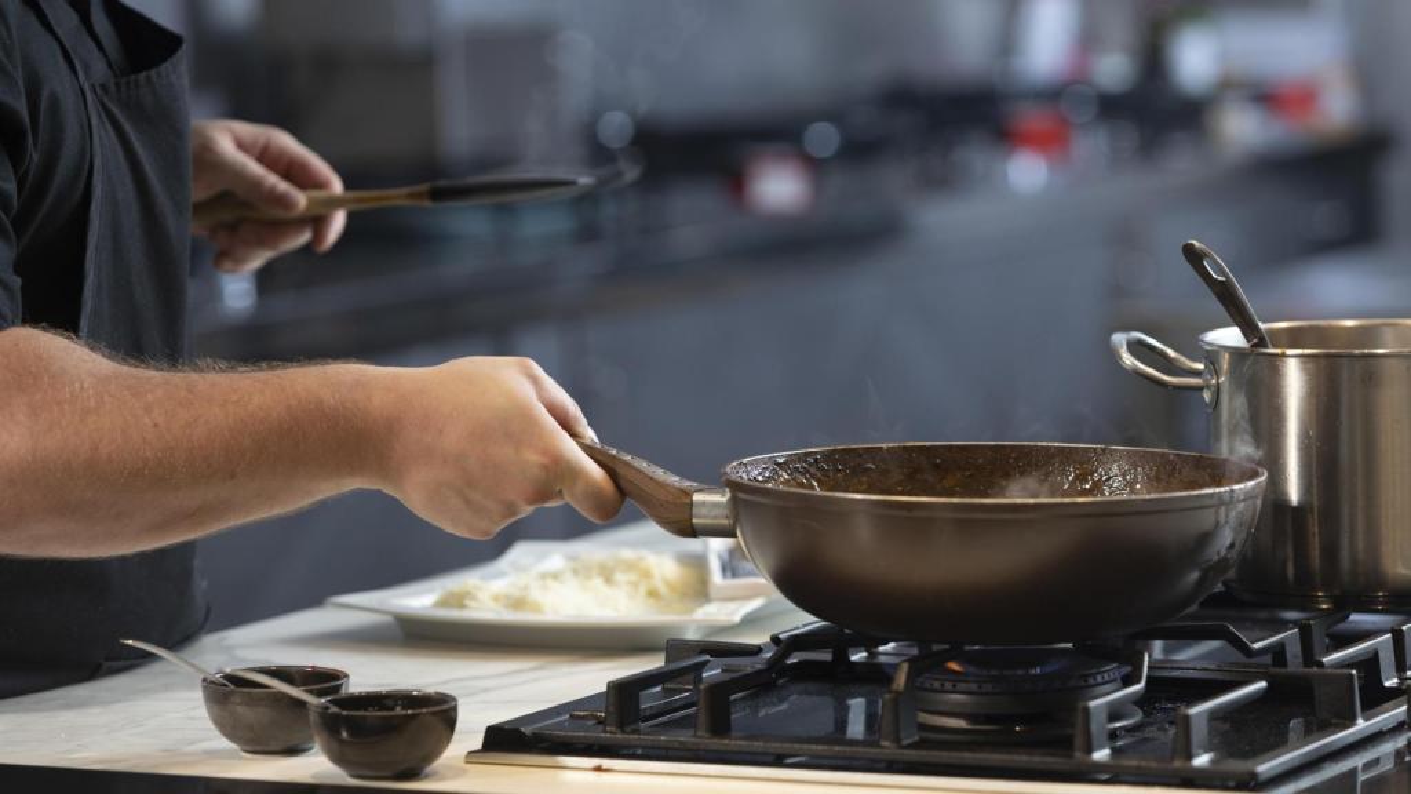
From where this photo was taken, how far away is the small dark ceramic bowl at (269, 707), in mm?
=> Estimated at 1546 mm.
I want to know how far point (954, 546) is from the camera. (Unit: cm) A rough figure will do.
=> 150 cm or so.
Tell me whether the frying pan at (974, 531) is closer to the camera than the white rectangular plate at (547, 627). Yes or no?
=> yes
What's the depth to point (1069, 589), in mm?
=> About 1506 mm from the camera.
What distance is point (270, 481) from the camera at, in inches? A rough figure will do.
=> Somewhere near 63 in.
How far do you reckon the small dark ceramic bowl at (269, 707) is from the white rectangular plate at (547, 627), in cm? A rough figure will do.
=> I get 35 cm.
